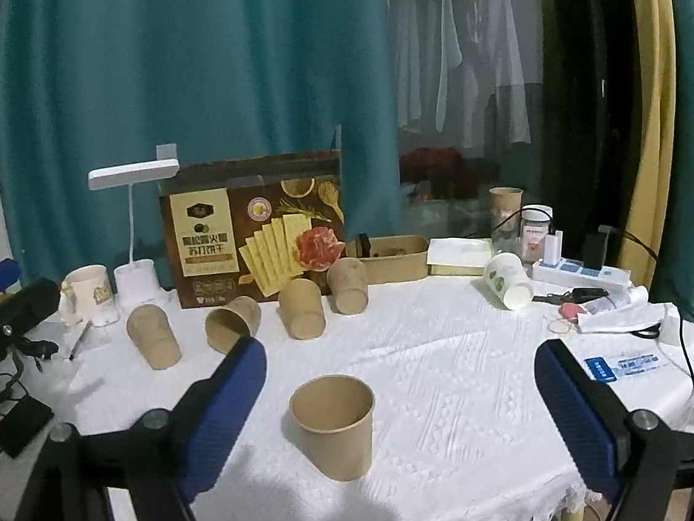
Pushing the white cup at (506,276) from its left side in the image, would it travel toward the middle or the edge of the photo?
the edge
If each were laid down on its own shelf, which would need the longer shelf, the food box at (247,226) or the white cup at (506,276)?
the food box
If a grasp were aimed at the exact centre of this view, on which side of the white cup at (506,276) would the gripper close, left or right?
left
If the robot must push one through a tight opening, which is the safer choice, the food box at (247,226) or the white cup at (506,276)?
the white cup
